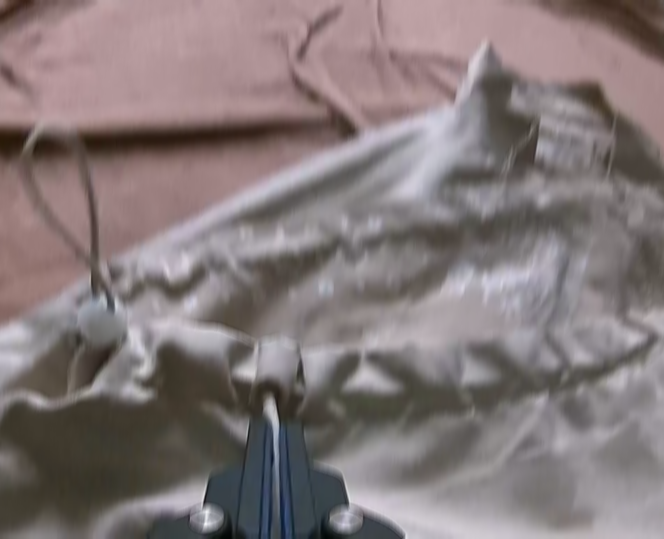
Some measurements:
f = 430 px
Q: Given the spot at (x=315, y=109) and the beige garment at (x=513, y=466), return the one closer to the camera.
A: the beige garment at (x=513, y=466)
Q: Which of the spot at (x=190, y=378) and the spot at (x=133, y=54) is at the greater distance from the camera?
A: the spot at (x=133, y=54)
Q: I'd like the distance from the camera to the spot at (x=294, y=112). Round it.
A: 22 centimeters
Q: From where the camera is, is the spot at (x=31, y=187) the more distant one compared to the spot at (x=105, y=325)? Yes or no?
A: yes
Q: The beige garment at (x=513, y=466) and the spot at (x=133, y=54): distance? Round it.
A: 33 centimeters
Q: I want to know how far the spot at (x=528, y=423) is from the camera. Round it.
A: 14 centimeters
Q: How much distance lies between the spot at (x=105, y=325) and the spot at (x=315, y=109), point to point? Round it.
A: 16 centimeters
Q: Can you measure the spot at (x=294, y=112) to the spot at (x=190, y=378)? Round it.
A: 16 centimeters
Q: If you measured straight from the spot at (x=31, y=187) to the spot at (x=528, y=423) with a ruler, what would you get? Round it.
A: 25 centimeters
